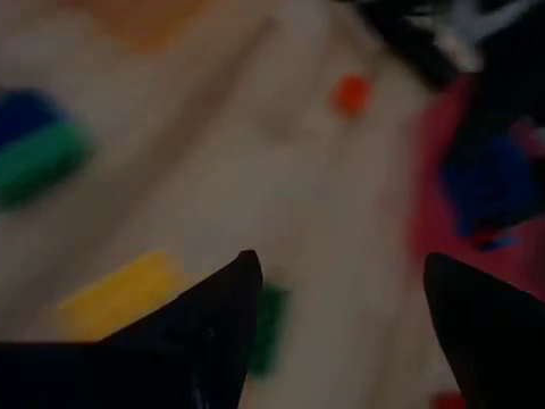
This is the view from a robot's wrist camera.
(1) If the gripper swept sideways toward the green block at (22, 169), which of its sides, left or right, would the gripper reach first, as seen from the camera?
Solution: Right
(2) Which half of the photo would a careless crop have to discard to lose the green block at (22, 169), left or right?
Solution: Left
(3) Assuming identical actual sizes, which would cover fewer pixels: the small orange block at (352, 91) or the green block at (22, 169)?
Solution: The small orange block
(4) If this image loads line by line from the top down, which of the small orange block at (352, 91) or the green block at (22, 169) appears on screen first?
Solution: The small orange block
